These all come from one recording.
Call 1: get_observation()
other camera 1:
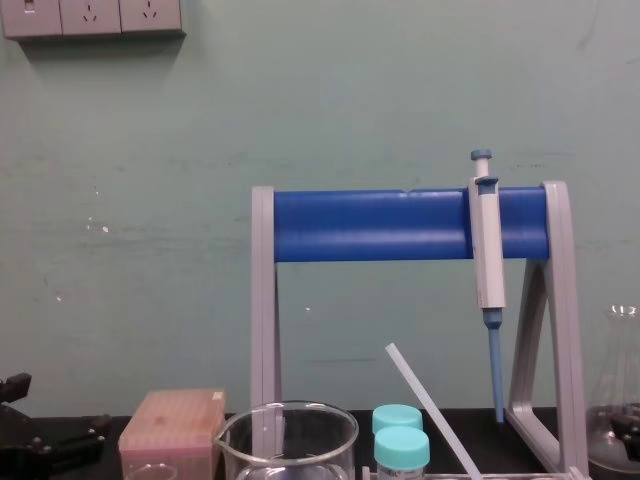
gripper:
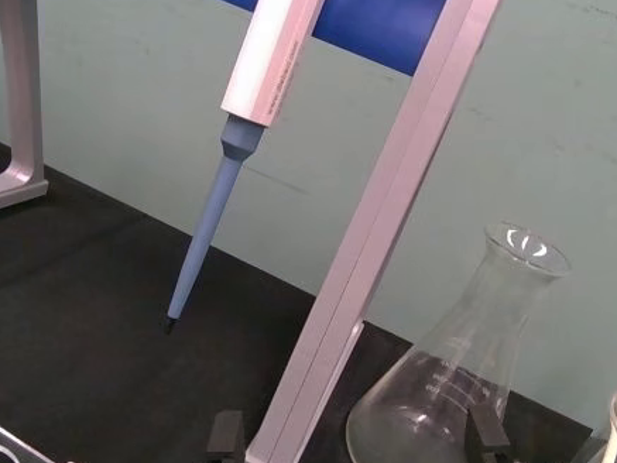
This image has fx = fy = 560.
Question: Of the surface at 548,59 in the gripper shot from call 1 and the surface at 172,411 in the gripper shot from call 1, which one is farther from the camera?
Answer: surface at 548,59 in the gripper shot from call 1

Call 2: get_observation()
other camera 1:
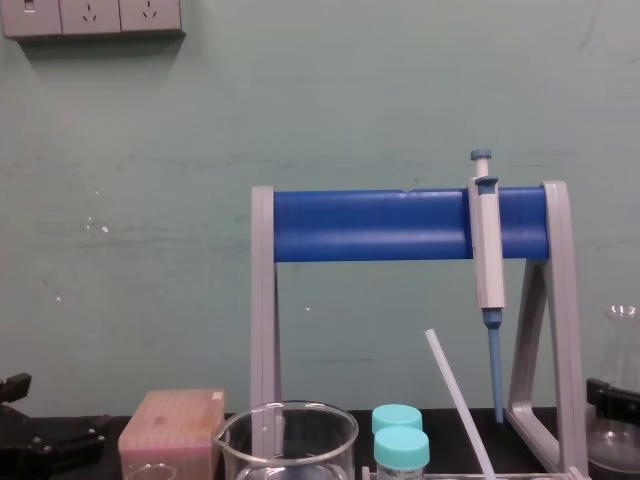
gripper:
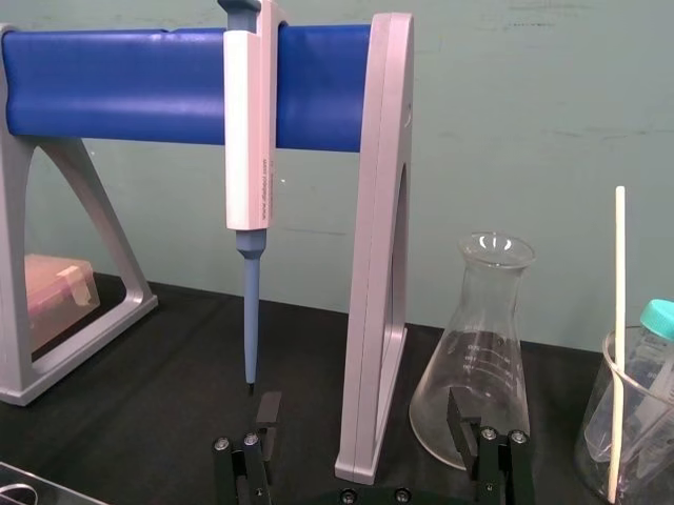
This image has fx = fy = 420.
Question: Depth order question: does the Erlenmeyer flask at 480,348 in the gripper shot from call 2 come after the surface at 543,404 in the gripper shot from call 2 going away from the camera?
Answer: No

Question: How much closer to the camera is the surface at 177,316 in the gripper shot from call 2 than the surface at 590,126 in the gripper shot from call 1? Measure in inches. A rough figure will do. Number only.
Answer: 5

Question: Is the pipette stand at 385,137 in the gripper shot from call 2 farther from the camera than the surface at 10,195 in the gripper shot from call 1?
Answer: No

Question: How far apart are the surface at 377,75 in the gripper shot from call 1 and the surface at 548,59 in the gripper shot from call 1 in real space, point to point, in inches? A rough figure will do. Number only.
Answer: 7

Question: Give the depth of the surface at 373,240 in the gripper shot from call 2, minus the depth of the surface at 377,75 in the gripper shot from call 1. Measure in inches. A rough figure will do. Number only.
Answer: -16

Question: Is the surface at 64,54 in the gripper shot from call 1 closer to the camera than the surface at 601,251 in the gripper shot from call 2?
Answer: No

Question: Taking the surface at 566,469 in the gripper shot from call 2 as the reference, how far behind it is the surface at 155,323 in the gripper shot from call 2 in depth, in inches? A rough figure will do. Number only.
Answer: 6

